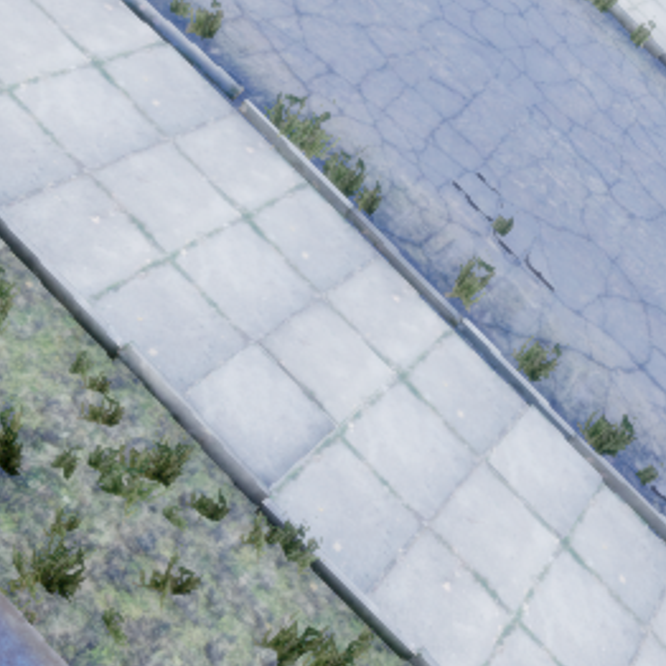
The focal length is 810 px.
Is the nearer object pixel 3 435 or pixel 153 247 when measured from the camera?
pixel 3 435

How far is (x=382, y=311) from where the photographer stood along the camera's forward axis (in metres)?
7.59

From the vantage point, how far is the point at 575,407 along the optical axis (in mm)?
8132

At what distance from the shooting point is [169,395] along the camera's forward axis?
5765mm

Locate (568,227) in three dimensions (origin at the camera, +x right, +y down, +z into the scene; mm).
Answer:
(2737, -1165, 10037)

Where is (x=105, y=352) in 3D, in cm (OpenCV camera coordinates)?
(-168, 17, 588)

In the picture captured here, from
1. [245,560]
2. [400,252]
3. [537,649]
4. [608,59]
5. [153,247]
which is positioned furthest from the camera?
[608,59]

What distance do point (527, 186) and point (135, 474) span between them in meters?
6.77

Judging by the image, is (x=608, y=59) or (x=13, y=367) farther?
(x=608, y=59)

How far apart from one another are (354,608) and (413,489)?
49.9 inches

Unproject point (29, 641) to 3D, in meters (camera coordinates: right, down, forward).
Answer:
(-1.32, 1.34, 3.30)

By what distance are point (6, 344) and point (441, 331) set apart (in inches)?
157

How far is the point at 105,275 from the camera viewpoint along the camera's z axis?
6.29m

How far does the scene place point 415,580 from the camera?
599 centimetres

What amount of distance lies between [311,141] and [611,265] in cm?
405

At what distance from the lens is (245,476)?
5.68 m

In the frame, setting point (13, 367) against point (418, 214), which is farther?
point (418, 214)

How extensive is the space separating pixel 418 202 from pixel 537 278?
156 cm

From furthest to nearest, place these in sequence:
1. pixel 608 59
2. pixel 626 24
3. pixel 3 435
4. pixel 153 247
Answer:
1. pixel 626 24
2. pixel 608 59
3. pixel 153 247
4. pixel 3 435

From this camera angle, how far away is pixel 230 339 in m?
6.52

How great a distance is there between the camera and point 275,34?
30.9 ft

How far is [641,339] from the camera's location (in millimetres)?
9410

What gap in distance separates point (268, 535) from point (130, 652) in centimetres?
131
